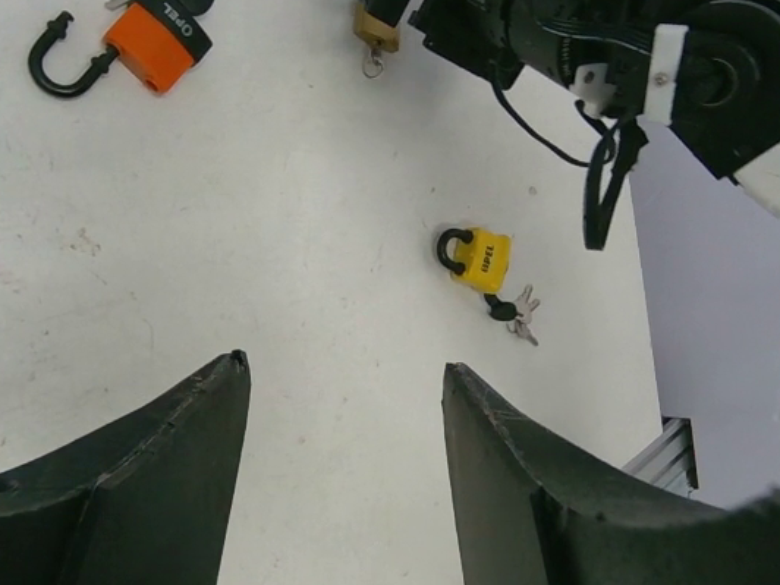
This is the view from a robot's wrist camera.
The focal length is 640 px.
The lateral offset of the yellow padlock at <478, 266> from the gripper fingertips is 9.2 centimetres right.
Moving straight along its axis, the tool tip reaches the level of the yellow padlock at <478, 266> after 25.8 centimetres.
